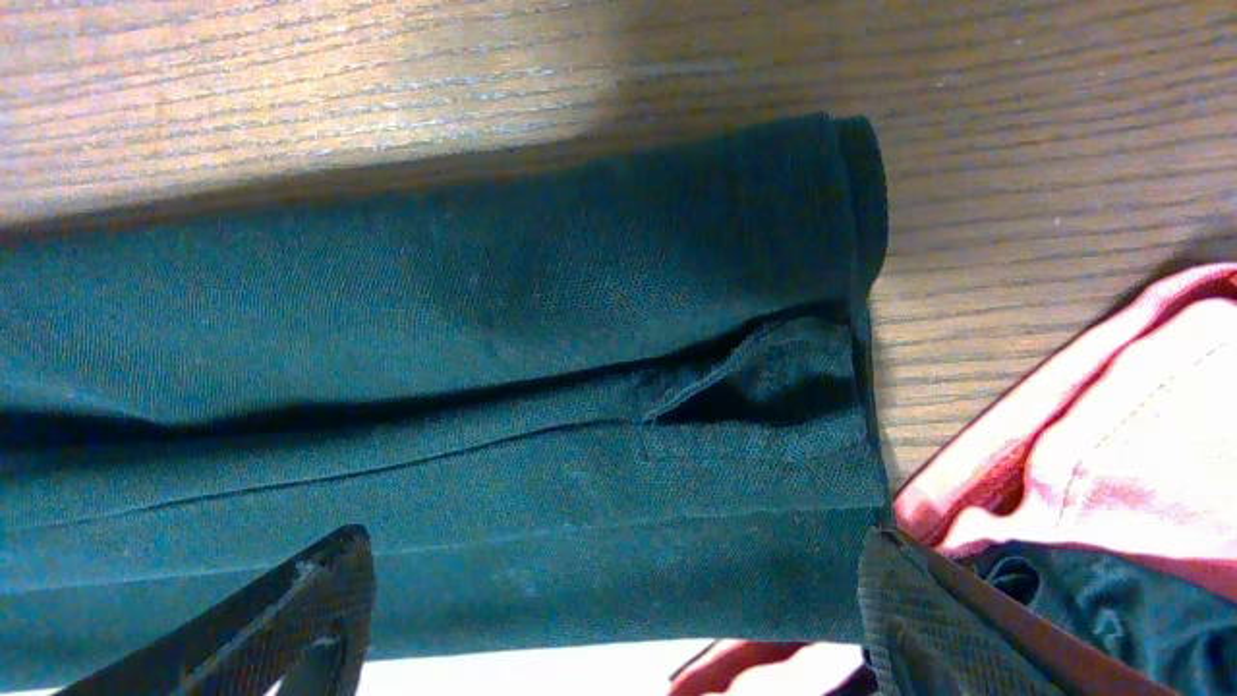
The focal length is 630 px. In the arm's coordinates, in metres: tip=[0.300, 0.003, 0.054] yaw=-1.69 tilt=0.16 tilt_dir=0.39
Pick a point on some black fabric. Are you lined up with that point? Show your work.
Black fabric: pixel (530, 374)
Going straight down, the gripper lands at: (632, 419)
Gap right in the picture ~ -0.024 m
Gap up in the picture ~ 0.010 m
Picture right, in the arm's axes = (cos(yaw), sin(yaw)) = (cos(-1.69), sin(-1.69)) = (-0.119, -0.993)
Picture up, in the arm's axes = (-sin(yaw), cos(yaw)) = (0.993, -0.119)
Move = gap right * picture right + gap up * picture up = -0.024 * (-0.119, -0.993) + 0.010 * (0.993, -0.119) = (0.013, 0.023) m
New position = tip + move = (0.300, 0.003) + (0.013, 0.023) = (0.313, 0.026) m
Distance to move = sqrt(0.013**2 + 0.023**2) = 0.026 m
Lined up (within 0.02 m)? 0.026 >= 0.02, so no
